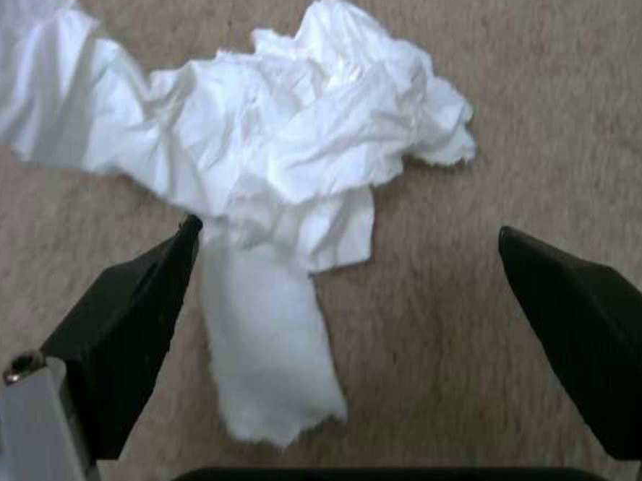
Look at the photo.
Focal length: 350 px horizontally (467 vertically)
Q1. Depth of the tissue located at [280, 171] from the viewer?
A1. The camera is 0.125 metres from the tissue located at [280, 171].

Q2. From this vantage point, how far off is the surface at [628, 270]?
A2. 0.124 metres from the camera.

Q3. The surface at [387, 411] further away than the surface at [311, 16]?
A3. no

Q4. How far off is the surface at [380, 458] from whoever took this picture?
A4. Looks like 0.113 metres.

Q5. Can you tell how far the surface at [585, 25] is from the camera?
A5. 0.147 metres.

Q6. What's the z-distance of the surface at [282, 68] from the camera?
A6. It's 0.138 metres away.

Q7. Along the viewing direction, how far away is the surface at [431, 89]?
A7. Roughly 0.134 metres from the viewpoint.

